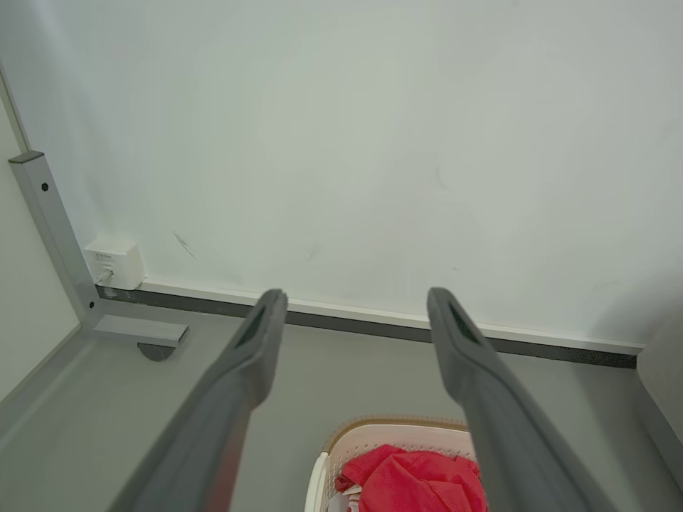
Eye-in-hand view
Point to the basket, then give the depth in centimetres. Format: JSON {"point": [390, 430], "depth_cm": 43.9}
